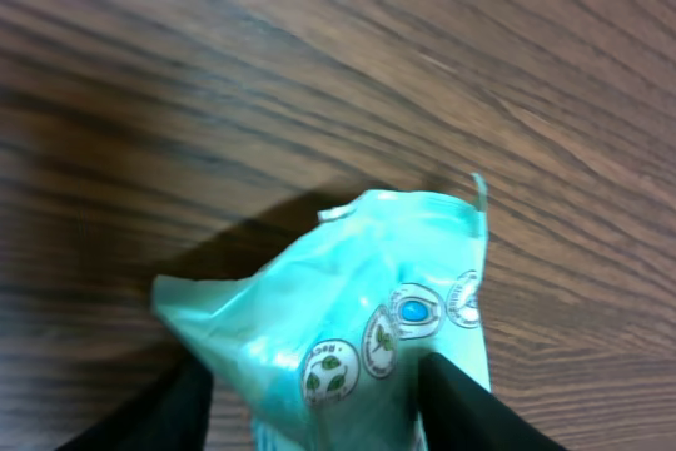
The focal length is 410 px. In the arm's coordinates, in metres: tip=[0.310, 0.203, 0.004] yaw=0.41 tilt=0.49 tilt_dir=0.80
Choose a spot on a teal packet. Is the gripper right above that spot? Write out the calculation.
Teal packet: at (313, 332)
Where the gripper would land: (313, 373)
Error right in the image ≈ -0.005 m
Error up in the image ≈ 0.017 m
Image right, in the arm's axes = (cos(yaw), sin(yaw)) = (cos(0.41), sin(0.41)) = (0.917, 0.399)
Image up, in the arm's axes = (-sin(yaw), cos(yaw)) = (-0.399, 0.917)
Move = error right · image right + error up · image up = -0.005 · (0.917, 0.399) + 0.017 · (-0.399, 0.917) = (-0.011, 0.014) m
Target = tip + move = (0.310, 0.203) + (-0.011, 0.014) = (0.299, 0.217) m
Distance to move = √((-0.011)² + 0.014²) = 0.018 m
Lined up (within 0.02 m)? 0.018 < 0.02, so yes
